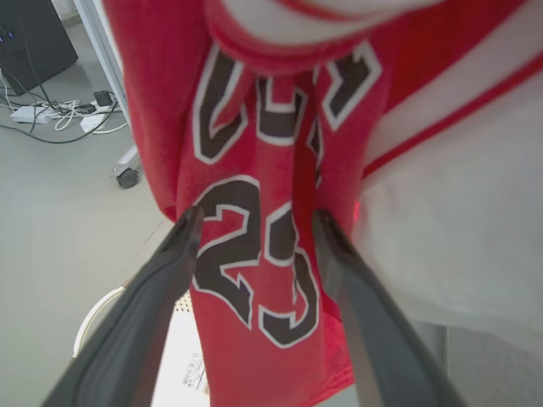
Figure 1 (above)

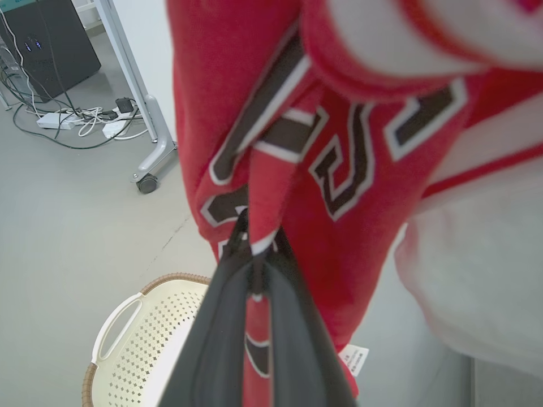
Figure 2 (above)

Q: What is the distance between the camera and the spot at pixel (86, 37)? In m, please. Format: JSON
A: {"estimate_m": 1.735}
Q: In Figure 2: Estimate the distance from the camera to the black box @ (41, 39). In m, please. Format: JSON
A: {"estimate_m": 1.421}
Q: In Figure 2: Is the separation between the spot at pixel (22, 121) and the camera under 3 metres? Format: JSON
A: {"estimate": true}
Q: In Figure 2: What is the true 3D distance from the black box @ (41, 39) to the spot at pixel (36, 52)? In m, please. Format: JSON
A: {"estimate_m": 0.089}
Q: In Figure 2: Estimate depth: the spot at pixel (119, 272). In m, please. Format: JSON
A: {"estimate_m": 0.669}
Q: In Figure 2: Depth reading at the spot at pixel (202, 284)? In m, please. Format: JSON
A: {"estimate_m": 0.463}
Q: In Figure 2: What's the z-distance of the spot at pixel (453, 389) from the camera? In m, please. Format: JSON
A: {"estimate_m": 0.457}
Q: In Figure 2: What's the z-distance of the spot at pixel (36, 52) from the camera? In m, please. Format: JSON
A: {"estimate_m": 1.397}
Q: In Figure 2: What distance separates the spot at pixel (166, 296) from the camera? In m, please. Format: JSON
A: {"estimate_m": 0.489}
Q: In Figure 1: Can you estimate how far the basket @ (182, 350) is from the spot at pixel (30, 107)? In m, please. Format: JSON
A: {"estimate_m": 1.460}
